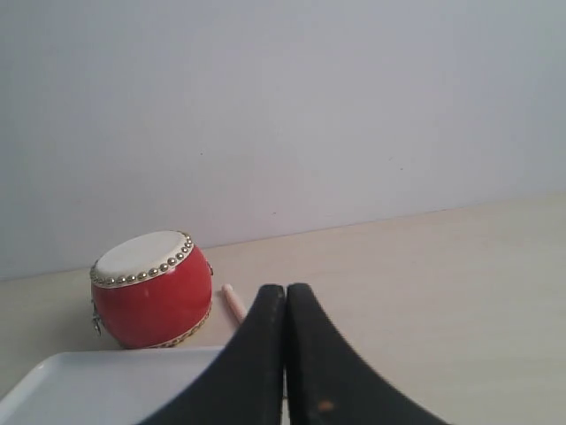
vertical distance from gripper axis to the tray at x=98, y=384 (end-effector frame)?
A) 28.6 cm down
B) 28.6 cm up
A
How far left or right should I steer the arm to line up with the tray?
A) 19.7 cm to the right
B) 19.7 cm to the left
B
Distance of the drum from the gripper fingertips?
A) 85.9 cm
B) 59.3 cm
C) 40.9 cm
C
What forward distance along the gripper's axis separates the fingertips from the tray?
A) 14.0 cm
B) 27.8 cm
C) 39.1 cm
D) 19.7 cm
B
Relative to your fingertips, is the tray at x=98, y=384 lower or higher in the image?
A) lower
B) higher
A
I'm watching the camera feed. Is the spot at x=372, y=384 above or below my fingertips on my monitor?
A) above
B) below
B
